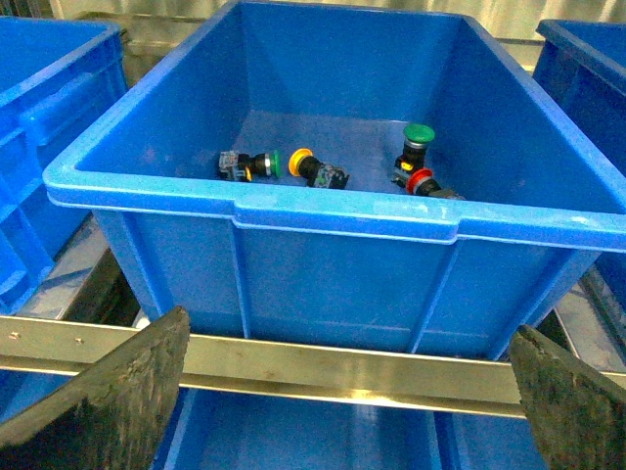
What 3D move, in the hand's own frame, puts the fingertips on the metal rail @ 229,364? Left 76 mm, down 175 mm, forward 146 mm
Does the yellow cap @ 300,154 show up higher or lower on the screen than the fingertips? Higher
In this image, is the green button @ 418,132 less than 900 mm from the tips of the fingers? Yes
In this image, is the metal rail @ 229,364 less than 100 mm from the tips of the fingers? No
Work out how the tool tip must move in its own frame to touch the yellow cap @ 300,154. Left 24 mm, down 87 mm, forward 416 mm
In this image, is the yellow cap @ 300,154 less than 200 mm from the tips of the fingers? No
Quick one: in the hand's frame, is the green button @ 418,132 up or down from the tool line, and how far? Down 61 mm
